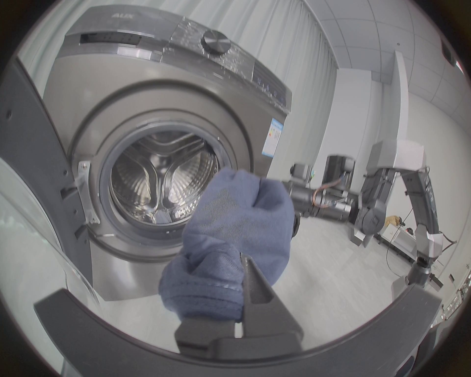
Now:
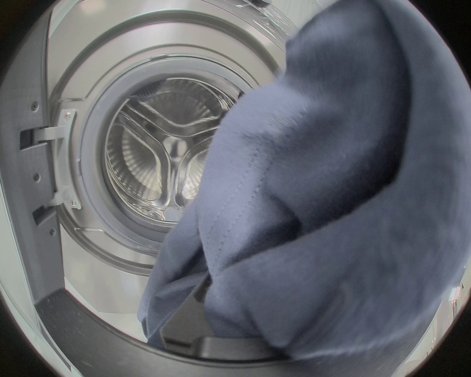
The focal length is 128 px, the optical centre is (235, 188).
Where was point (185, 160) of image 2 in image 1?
[169, 171]
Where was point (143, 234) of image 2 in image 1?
[142, 234]
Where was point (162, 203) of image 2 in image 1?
[152, 207]
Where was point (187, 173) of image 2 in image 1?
[172, 180]
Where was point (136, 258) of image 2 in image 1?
[137, 251]
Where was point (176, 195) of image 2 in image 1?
[163, 199]
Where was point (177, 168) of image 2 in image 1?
[163, 177]
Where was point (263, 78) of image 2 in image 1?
[220, 121]
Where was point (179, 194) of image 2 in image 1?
[165, 198]
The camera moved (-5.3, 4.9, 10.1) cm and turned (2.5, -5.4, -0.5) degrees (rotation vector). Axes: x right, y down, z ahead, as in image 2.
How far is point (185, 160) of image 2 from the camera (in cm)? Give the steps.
Same point in image 1: (169, 171)
Lens distortion: too large to triangulate
Depth by eye ≈ 42.6 cm
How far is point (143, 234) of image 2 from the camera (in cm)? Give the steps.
Same point in image 1: (142, 234)
Lens distortion: too large to triangulate
Depth by eye ≈ 18.9 cm
